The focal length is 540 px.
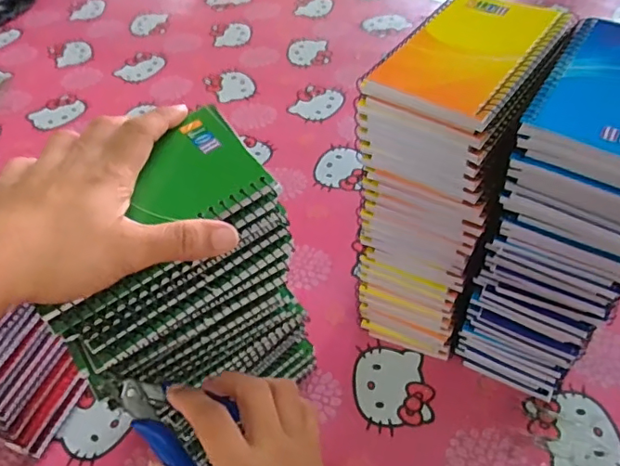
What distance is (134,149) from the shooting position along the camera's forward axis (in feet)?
0.954

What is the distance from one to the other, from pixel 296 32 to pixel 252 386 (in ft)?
2.521

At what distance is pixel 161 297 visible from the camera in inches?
11.86

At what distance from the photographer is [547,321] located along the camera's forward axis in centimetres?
41.3

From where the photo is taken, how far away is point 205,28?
98.2 cm

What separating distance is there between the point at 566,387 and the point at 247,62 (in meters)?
0.679

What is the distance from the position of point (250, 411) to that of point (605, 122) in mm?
250

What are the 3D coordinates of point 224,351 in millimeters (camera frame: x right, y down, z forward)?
(-60, 83, 376)

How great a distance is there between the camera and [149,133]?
29.7cm

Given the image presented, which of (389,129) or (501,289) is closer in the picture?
(389,129)

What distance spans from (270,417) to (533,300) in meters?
0.232

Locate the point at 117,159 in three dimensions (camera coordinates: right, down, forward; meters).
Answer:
(-0.099, -0.038, 0.284)

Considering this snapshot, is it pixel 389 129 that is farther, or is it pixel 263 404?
pixel 389 129

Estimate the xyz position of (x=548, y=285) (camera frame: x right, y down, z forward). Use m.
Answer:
(0.173, 0.038, 0.384)

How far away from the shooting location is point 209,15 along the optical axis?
3.326 feet

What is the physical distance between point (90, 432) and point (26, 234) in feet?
1.084

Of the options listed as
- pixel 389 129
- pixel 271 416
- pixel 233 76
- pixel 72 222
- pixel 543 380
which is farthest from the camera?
pixel 233 76

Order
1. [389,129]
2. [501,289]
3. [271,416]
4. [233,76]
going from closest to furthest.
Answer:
[271,416] < [389,129] < [501,289] < [233,76]

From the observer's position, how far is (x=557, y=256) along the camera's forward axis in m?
0.360

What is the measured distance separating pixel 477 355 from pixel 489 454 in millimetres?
86

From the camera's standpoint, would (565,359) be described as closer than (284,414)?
No

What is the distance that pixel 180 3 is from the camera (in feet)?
3.466

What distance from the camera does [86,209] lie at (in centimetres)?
25.5
